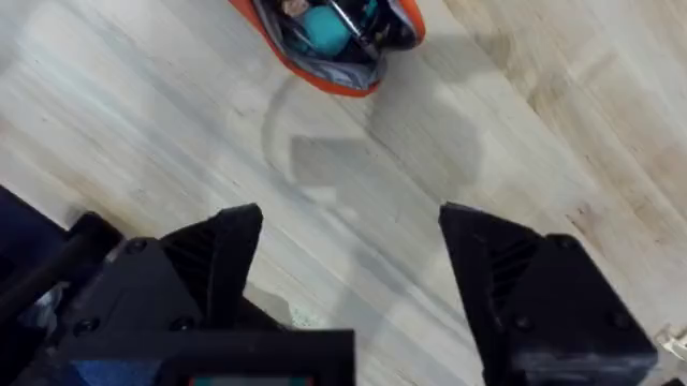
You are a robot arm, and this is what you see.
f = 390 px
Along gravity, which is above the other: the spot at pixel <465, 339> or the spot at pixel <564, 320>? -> It's the spot at pixel <564, 320>.
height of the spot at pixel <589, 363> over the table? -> Its height is 33.8 centimeters.
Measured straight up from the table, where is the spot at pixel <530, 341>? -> Its height is 33.4 centimeters.
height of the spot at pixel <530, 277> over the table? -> Its height is 31.5 centimeters.
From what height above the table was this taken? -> The camera is at 39.8 centimeters.
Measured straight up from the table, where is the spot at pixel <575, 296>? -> Its height is 32.2 centimeters.
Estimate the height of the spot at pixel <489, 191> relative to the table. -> Its height is 0.0 centimeters.
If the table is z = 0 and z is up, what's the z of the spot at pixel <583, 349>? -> It's 33.6 centimeters up.
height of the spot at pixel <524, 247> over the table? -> Its height is 30.1 centimeters.
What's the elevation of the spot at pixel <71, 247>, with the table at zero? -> It's 4.7 centimeters up.
